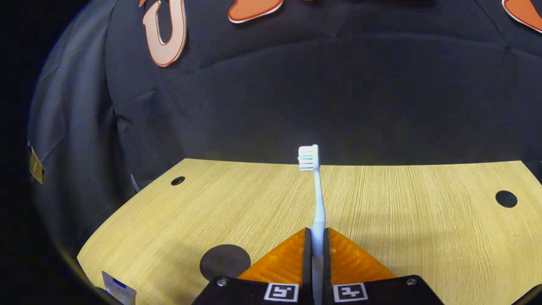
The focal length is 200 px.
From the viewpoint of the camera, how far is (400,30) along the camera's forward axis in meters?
0.187

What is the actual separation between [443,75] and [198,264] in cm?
53.5

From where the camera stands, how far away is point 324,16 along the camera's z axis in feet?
0.756

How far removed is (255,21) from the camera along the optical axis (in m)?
0.284

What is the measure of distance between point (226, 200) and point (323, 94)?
1.059ft

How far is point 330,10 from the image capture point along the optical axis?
218 mm

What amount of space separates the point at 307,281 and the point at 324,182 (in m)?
0.322

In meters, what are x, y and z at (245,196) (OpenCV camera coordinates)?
(-0.059, 0.108, 0.420)

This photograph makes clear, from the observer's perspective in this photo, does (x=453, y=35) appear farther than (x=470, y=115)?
No

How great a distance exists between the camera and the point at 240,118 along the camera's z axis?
45.4cm

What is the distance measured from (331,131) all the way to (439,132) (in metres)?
0.214

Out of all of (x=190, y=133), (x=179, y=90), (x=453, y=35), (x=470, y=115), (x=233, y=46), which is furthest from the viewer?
(x=190, y=133)

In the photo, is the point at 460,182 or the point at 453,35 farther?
the point at 460,182

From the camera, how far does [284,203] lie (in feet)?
1.195

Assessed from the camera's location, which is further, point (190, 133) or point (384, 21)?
point (190, 133)

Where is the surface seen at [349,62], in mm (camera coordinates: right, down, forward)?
(118, -166, 265)

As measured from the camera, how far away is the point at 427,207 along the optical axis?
0.741 ft

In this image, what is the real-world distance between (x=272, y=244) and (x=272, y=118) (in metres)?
0.280

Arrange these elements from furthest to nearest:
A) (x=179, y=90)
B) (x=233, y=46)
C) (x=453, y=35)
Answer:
1. (x=179, y=90)
2. (x=233, y=46)
3. (x=453, y=35)

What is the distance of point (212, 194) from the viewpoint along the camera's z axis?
1.504 feet

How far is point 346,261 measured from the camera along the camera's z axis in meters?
0.090

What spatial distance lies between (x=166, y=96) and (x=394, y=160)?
0.658 meters

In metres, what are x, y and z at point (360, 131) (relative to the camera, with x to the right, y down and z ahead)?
(0.167, -0.044, 0.339)
